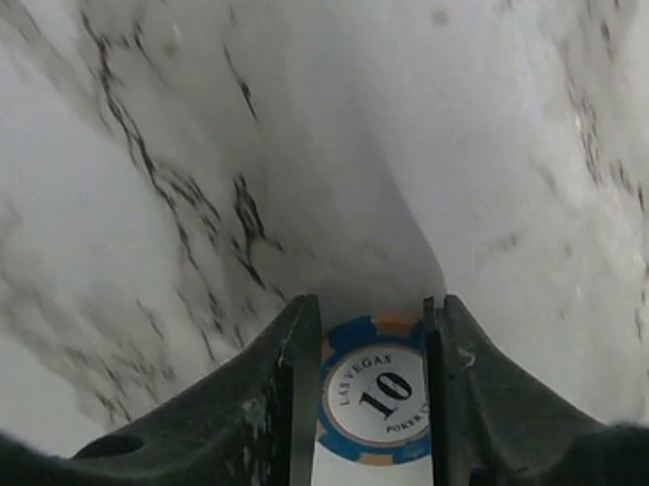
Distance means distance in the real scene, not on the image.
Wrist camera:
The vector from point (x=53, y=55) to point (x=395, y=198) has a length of 7.1 cm.
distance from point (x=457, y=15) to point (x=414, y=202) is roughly 3.8 cm
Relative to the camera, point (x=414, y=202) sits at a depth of 14.3 cm.
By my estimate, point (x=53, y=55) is 13.6 cm from the camera.
